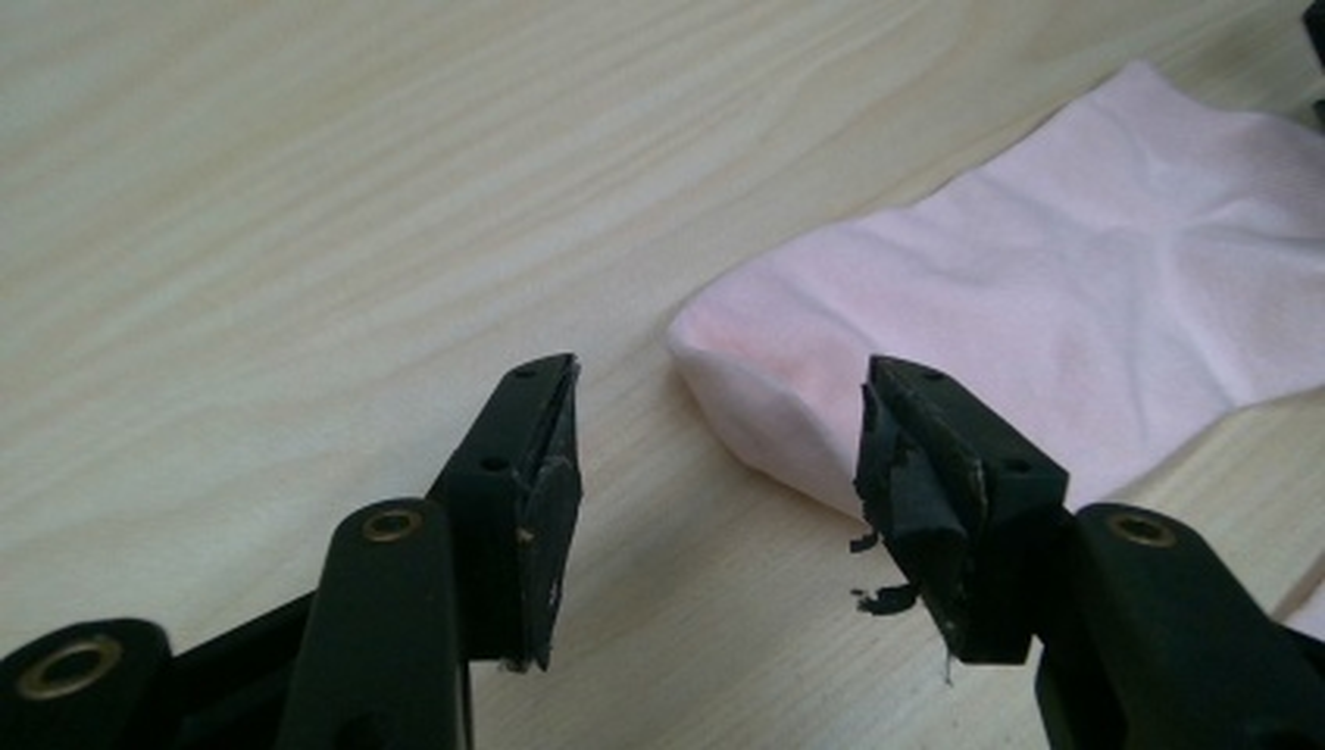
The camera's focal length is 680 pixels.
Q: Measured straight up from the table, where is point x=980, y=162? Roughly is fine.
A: 0 millimetres
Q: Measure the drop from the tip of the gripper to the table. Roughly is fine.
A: 32 millimetres
